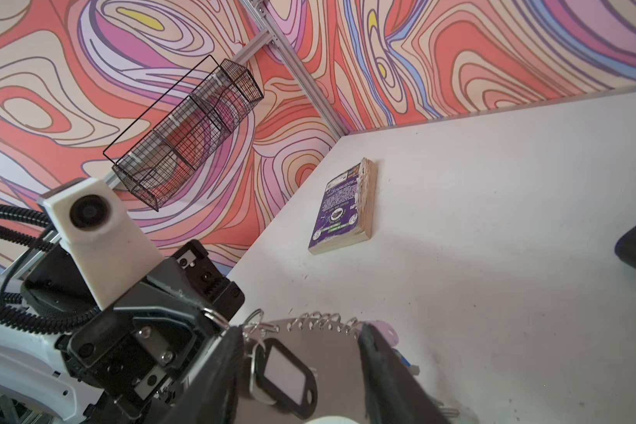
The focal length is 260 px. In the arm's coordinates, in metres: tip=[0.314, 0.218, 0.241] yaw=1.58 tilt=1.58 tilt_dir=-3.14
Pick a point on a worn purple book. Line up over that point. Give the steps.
Worn purple book: pixel (342, 228)
Spot straight below the gripper: below the image
Error right in the image ≈ -0.041 m
Error up in the image ≈ 0.337 m
Image right, in the arm's axes = (cos(yaw), sin(yaw)) = (cos(1.58), sin(1.58)) = (-0.009, 1.000)
Image up, in the arm's axes = (-sin(yaw), cos(yaw)) = (-1.000, -0.009)
Move = error right × image right + error up × image up = -0.041 × (-0.009, 1.000) + 0.337 × (-1.000, -0.009) = (-0.337, -0.044) m
Target = tip + move = (0.314, 0.218) + (-0.337, -0.044) = (-0.023, 0.174) m
Distance to move = √((-0.337)² + (-0.044)²) = 0.340 m
Lined up already (within 0.02 m)? 0.340 ≥ 0.02, so no
